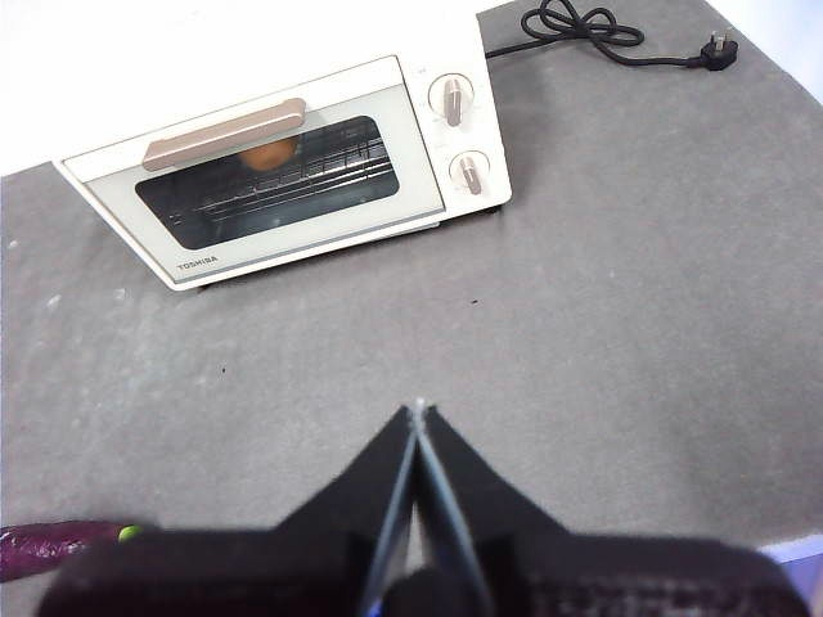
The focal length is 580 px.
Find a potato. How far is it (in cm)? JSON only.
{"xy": [268, 156], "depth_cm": 49.6}
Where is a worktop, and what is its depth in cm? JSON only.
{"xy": [617, 320], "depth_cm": 47.7}
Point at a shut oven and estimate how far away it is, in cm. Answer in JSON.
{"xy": [295, 166], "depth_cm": 50.7}
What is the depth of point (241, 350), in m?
0.560
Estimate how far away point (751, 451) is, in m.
0.387
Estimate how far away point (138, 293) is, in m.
0.650
